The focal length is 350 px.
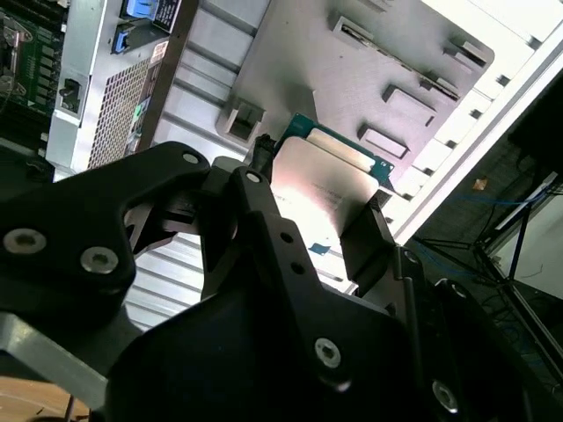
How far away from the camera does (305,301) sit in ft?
0.237

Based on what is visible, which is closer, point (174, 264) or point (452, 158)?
point (452, 158)

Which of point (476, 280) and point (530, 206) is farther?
point (476, 280)

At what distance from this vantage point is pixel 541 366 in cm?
187.2

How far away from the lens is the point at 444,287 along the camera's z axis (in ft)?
0.372

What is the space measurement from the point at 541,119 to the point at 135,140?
1.310m

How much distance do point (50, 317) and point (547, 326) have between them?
7.271 feet

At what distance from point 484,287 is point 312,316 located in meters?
1.829

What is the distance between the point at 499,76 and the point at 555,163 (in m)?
0.941

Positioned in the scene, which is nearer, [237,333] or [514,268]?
[237,333]

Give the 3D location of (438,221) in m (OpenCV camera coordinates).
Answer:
(0.661, 0.049, 1.451)

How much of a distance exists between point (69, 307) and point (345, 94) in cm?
34.5

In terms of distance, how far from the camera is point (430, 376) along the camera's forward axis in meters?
0.070

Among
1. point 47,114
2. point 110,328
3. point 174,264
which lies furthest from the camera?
point 174,264

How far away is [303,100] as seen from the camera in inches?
13.83

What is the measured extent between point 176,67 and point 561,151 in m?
1.201

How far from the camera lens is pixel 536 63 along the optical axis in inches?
13.68

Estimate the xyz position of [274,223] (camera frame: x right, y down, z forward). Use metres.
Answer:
(-0.002, 0.004, 0.091)

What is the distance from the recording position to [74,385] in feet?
0.198

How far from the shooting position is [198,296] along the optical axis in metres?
0.533

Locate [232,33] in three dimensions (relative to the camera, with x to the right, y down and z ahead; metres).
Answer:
(-0.046, -0.171, 0.336)

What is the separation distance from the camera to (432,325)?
8.7 centimetres

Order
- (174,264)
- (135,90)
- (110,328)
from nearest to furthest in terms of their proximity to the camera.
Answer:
(110,328) < (135,90) < (174,264)
